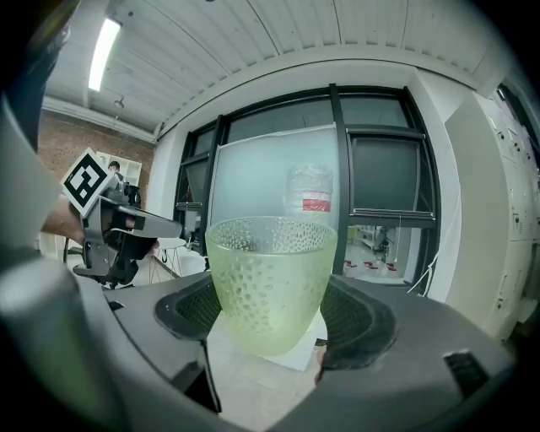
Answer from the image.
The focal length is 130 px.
Prompt: Say which is more distant from the camera: the surface at (213, 192) or the surface at (314, 111). Return JSON.
Response: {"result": "surface at (213, 192)"}

Prompt: camera to the surface at (212, 222) distance pls
Report lengths in meters. Return JSON.
Response: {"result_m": 1.76}

Prompt: Hey, which is nearer the camera, the surface at (270, 152) or the surface at (207, 290)? Return JSON.
Response: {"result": "surface at (207, 290)"}

Prompt: How far away does the surface at (378, 271) sit from the point where this was shot in meters? Return JSON.
Response: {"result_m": 1.22}

